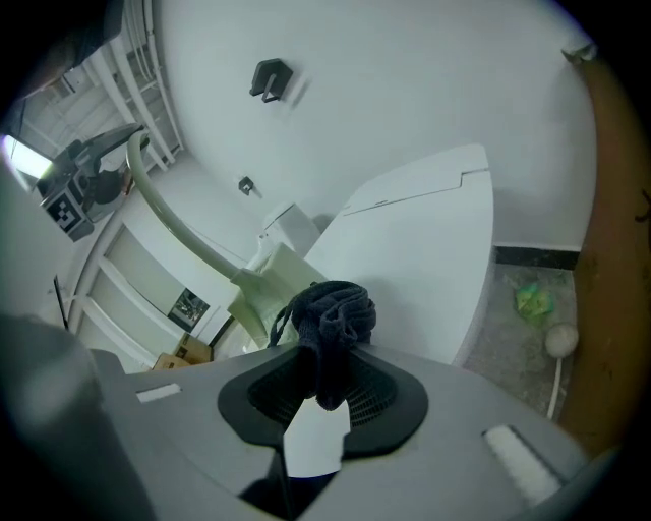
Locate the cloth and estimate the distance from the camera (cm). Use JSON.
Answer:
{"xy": [332, 315], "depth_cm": 9.8}

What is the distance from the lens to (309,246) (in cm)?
90.6

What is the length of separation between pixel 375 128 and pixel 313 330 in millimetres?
607

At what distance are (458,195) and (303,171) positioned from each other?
83.5 centimetres

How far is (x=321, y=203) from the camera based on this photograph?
956mm

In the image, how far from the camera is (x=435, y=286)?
0.124 m

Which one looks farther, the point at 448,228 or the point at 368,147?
the point at 368,147

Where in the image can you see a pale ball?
[559, 339]

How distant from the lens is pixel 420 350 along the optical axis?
9.9 cm

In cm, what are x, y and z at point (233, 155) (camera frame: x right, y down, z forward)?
(-82.6, -97.9, 108.9)

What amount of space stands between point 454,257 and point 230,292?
278.1 cm

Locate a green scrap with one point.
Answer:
(531, 300)

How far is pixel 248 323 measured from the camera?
156 millimetres

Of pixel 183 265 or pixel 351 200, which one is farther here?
pixel 183 265

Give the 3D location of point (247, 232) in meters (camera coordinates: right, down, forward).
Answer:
(-1.278, -0.519, 2.345)

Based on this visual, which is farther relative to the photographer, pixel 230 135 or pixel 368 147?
pixel 230 135

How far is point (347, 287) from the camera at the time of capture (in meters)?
0.116

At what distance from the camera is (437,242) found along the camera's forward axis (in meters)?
0.151

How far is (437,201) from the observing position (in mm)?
189

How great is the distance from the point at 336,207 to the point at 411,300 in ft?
2.808
